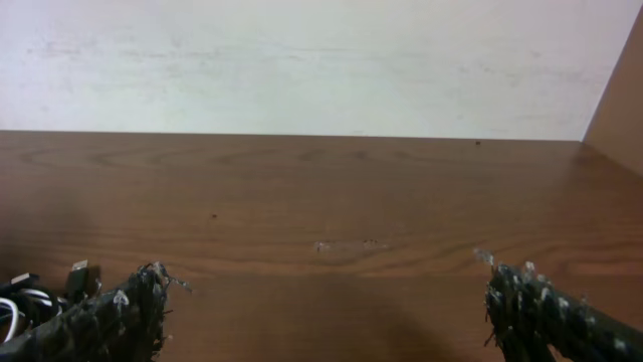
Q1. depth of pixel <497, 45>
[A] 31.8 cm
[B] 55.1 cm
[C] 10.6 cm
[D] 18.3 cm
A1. B

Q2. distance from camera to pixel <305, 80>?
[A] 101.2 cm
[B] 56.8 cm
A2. B

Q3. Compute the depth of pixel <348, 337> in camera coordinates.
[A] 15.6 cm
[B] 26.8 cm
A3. B

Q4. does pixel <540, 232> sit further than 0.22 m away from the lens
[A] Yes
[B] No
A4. A

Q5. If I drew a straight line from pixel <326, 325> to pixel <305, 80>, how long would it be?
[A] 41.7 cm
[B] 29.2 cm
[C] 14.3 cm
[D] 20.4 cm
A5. A

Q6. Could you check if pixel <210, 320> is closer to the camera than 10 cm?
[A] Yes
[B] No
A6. B

